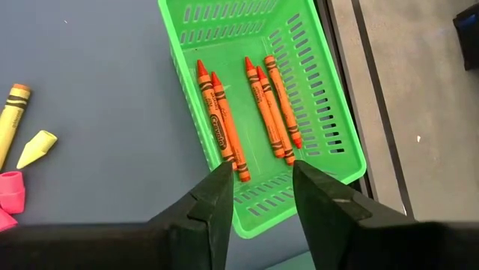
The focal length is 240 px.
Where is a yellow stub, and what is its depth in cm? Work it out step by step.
Position in the image: (37, 147)
Opposite edges: (27, 143), (41, 157)
Apparent span = √((41 − 27)² + (157 − 143)²) = 20 px
Physical span ≈ 1.2 cm
Depth = focal length × physical span ÷ apparent span = 240 × 1.2 ÷ 20 = 14.4 cm
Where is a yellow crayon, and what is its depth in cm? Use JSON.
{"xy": [11, 112], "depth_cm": 14.4}
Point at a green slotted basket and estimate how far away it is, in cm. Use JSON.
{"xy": [322, 112], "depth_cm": 19.7}
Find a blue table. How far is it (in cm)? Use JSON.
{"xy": [98, 112], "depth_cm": 16.9}
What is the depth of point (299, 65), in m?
0.203
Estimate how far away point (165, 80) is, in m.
0.189
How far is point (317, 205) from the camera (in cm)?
7.8
